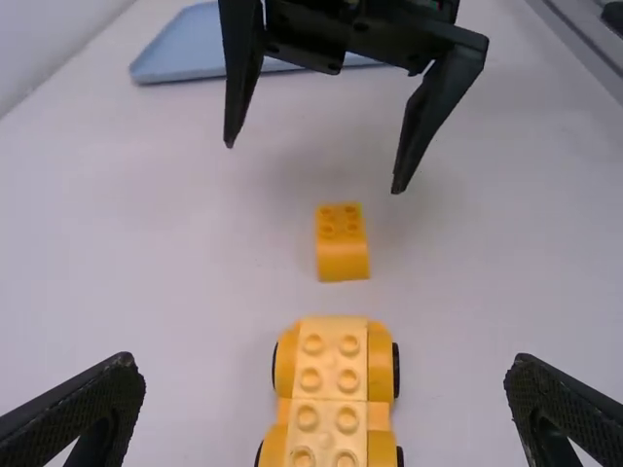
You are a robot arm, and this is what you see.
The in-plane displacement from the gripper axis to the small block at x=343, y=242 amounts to 0.014 m right and 0.034 m down.
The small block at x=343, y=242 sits 0.144 m from the gripper's fingertips.
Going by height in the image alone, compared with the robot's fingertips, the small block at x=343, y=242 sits higher.
